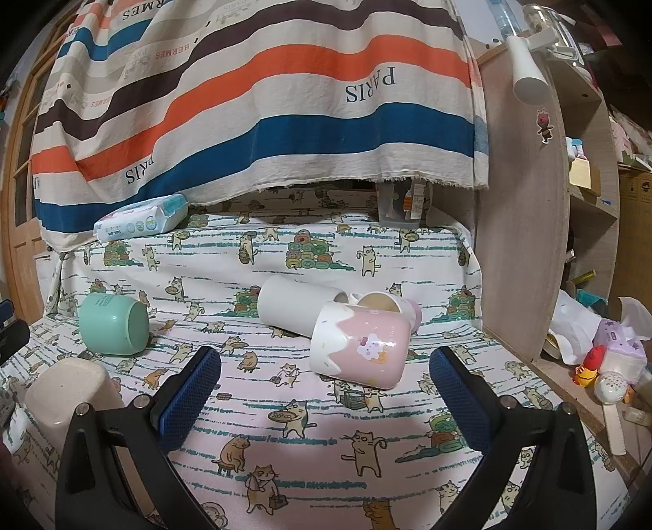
> If this photo were rotated 90 degrees clockwise, would the mint green cup at x=114, y=323 end up above or below the white cup at x=288, y=304?
above
> To drag the mint green cup at x=114, y=323 away from the centre of the photo, which way should it be pulled, left or right?
left
> Dragging both straight at the camera, does the white cup at x=288, y=304 reach it after the pink cup at x=356, y=345?
yes
